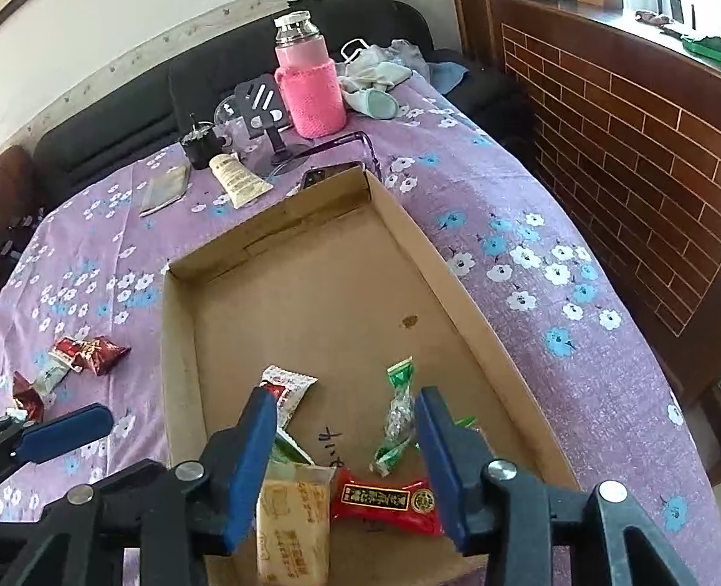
(1) Which is more close to camera, the spot at pixel (374, 379) or the spot at pixel (368, 212)? Tell me briefly.
Solution: the spot at pixel (374, 379)
(2) Which is more close to camera, the spot at pixel (476, 92) or the spot at pixel (112, 360)? Tell me briefly.
Solution: the spot at pixel (112, 360)
(3) Say the depth of the spot at pixel (169, 273). Answer in cm. Tell me briefly.
Solution: Somewhere near 32.1cm.
(4) Say the depth of the spot at pixel (292, 272). Answer in cm. Tell me briefly.
Solution: I'd estimate 32.4cm.
(5) What's the straight distance from the spot at pixel (292, 272) over to the spot at pixel (374, 379), in cm? Tell me briefly.
Solution: My estimate is 12.7cm.
(6) What depth would a depth sensor at the camera report for the spot at pixel (345, 254), in cm? Tell me briefly.
Solution: It's about 32.2cm away.
(7) Tell me the distance between the spot at pixel (112, 360) and the spot at pixel (368, 212). Answer in cm. Tell me briefly.
Solution: I'd say 29.5cm.
